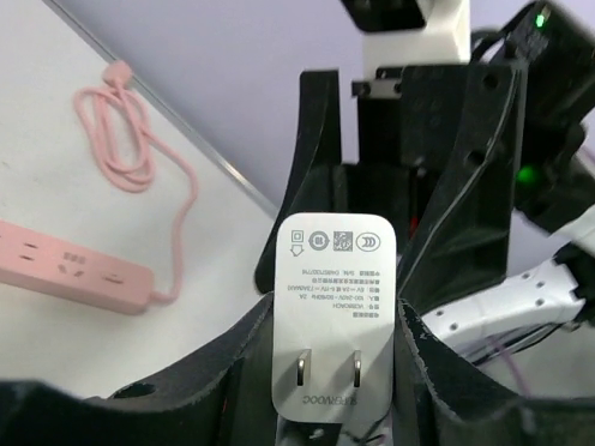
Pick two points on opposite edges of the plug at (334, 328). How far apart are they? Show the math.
Physical size ≈ 3.1 cm
Edge pixels: (274, 326), (392, 330)
Size in pixels = √((392 - 274)² + (330 - 326)²) = 118 px
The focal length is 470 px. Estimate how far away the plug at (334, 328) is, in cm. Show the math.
Distance = focal length · physical size / size in pixels = 470 · 3.1 / 118 = 12.3 cm
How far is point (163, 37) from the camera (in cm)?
73.4
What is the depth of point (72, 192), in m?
0.505
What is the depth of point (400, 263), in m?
0.189
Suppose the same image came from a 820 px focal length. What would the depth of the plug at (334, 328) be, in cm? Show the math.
Distance = focal length · physical size / size in pixels = 820 · 3.1 / 118 = 21.5 cm
